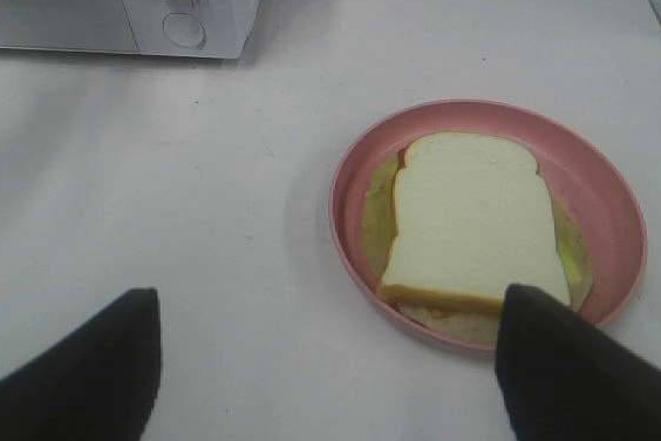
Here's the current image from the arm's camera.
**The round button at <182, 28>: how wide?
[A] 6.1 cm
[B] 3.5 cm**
[B] 3.5 cm

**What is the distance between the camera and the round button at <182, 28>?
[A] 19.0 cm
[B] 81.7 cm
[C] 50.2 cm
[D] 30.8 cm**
[C] 50.2 cm

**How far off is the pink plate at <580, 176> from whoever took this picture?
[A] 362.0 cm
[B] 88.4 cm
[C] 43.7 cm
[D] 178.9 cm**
[C] 43.7 cm

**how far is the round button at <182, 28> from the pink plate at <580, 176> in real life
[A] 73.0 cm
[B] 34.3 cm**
[B] 34.3 cm

